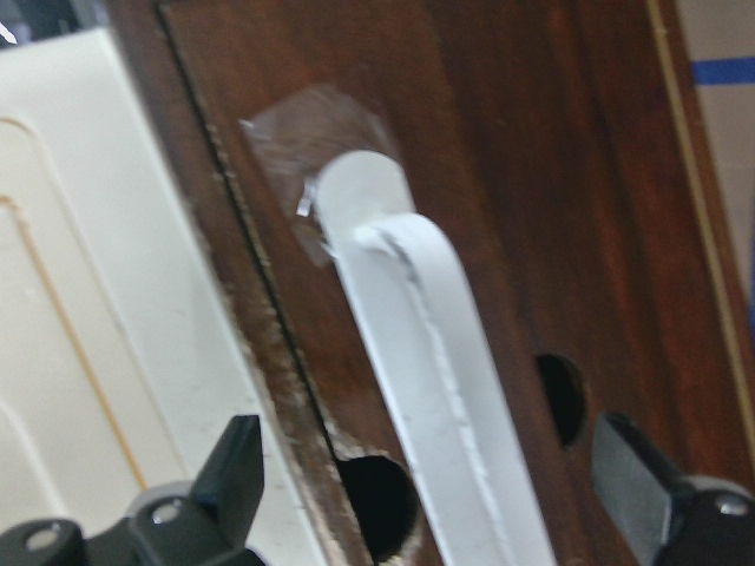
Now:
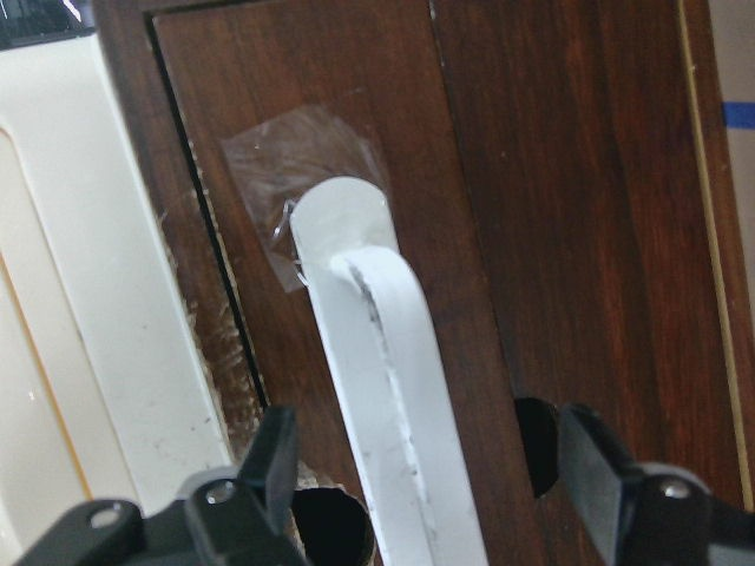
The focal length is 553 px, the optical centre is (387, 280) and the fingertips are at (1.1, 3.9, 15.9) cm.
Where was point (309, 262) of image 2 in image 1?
[336, 234]
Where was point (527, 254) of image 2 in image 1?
[532, 216]
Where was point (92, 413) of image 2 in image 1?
[139, 402]
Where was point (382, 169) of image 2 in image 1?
[393, 141]
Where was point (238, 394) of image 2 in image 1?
[279, 371]
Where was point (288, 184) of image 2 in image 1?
[308, 161]
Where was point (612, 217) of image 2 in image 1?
[605, 176]
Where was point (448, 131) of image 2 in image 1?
[449, 102]
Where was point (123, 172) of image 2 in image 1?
[144, 159]
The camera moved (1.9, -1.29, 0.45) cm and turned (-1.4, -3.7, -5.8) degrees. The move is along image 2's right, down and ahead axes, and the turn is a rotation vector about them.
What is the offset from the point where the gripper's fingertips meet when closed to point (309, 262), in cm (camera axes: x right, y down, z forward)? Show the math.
Match in image 1: (336, 234)
Lens distortion: small
With the camera's turn undone = (336, 234) rotated by (1.4, 3.7, 5.8) degrees = (377, 217)
Parallax in x = 377 - 309 = 68 px
Pixels from centre = 377 - 387 = -10 px
Depth = (focal length · move right - pixels from centre · move ahead) / parallax = (553 · 1.9 - (-10) · 0.45) / 68 = (1050.7 - (-4.5)) / 68 = 1055.2 / 68 = 15.5 cm
Right of the camera = (x - centre x) · depth / focal length = (309 - 387) · 15.5 / 553 = -2.2 cm
Down from the camera = (y - centre y) · depth / focal length = (262 - 280) · 15.5 / 553 = -0.5 cm
Offset = (right, down, depth) - fingertips = (-2.2, -0.5, 15.5) - (1.1, 3.9, 15.9) = (-3.3, -4.4, -0.4) cm
Would closing now pinch that exact spot? no
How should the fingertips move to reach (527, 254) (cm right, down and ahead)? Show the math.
Match in image 1: (532, 216)
Lens distortion: small
With the camera's turn undone = (532, 216) rotated by (1.4, 3.7, 5.8) degrees = (578, 218)
Parallax in x = 578 - 527 = 51 px
Pixels from centre = 578 - 387 = 191 px
Depth = (focal length · move right - pixels from centre · move ahead) / parallax = (553 · 1.9 - 191 · 0.45) / 51 = (1050.7 - 85.95) / 51 = 964.75 / 51 = 18.9 cm
Right of the camera = (x - centre x) · depth / focal length = (527 - 387) · 18.9 / 553 = 4.8 cm
Down from the camera = (y - centre y) · depth / focal length = (254 - 280) · 18.9 / 553 = -0.9 cm
Offset = (right, down, depth) - fingertips = (4.8, -0.9, 18.9) - (1.1, 3.9, 15.9) = (3.7, -4.8, 3.0) cm
Would closing now pinch that exact spot? no
